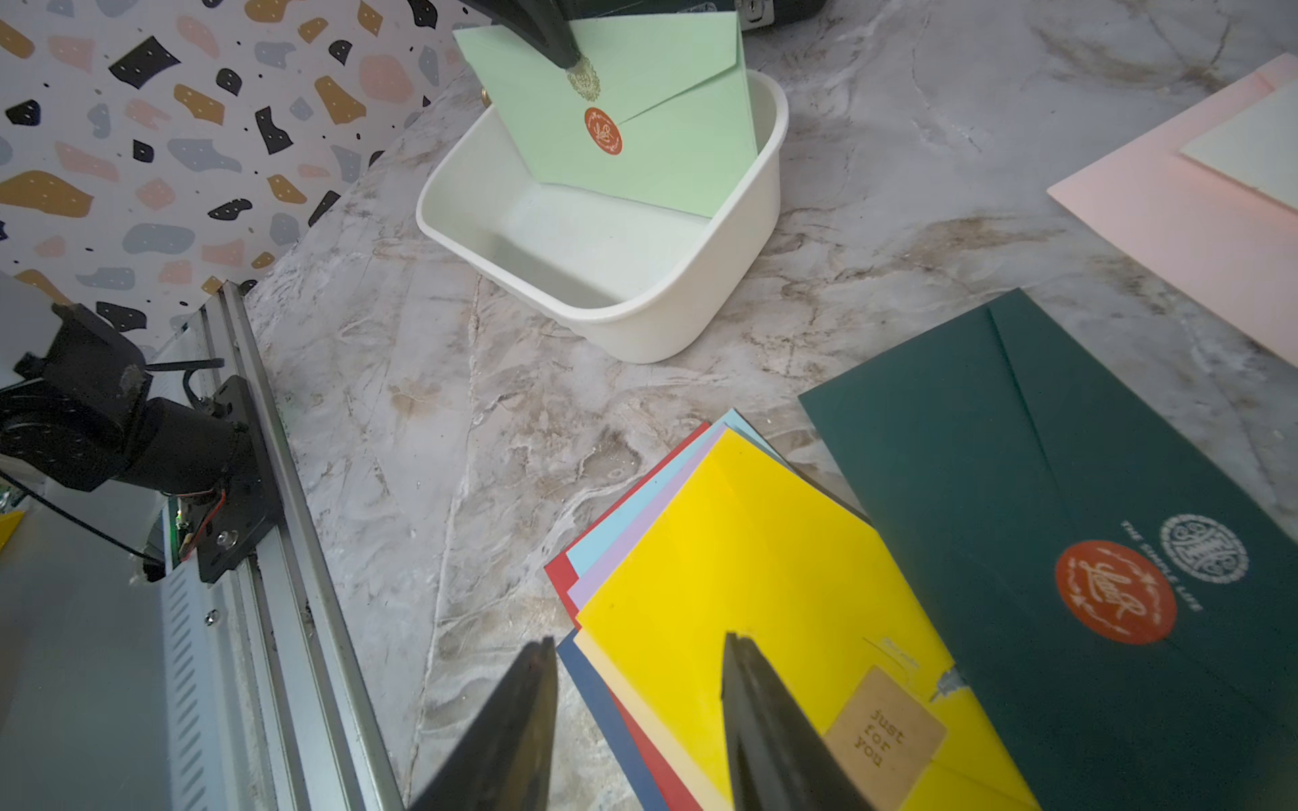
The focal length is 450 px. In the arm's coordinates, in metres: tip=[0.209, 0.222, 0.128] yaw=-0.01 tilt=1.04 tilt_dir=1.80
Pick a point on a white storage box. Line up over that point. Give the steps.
White storage box: at (633, 272)
Spot straight below the gripper: (746, 676)
Error right in the image ~ -0.049 m
Error up in the image ~ 0.220 m
Image right, in the arm's axes = (cos(yaw), sin(yaw)) = (cos(-0.01), sin(-0.01)) = (1.000, -0.010)
Image up, in the arm's axes = (-sin(yaw), cos(yaw)) = (0.010, 1.000)
Move = error right * image right + error up * image up = -0.049 * (1.000, -0.010) + 0.220 * (0.010, 1.000) = (-0.047, 0.220) m
Goal = tip + move = (0.209, 0.222) + (-0.047, 0.220) = (0.162, 0.442) m
Length of the move = sqrt((-0.047)**2 + 0.220**2) = 0.225 m
Lined up before moving (within 0.02 m)? 0.225 >= 0.02, so no
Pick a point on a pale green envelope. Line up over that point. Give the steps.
Pale green envelope: at (664, 60)
Spot straight below the gripper: (746, 676)
Error right in the image ~ 0.008 m (measured in the arm's xy plane; from this camera angle, the point appears left of the landing spot)
Error up in the image ~ 0.239 m
Image right, in the arm's axes = (cos(yaw), sin(yaw)) = (cos(-0.01), sin(-0.01)) = (1.000, -0.010)
Image up, in the arm's axes = (-sin(yaw), cos(yaw)) = (0.010, 1.000)
Move = error right * image right + error up * image up = 0.008 * (1.000, -0.010) + 0.239 * (0.010, 1.000) = (0.010, 0.239) m
Goal = tip + move = (0.209, 0.222) + (0.010, 0.239) = (0.219, 0.461) m
Length of the move = sqrt(0.010**2 + 0.239**2) = 0.239 m
Lined up before moving (within 0.02 m)? 0.239 >= 0.02, so no
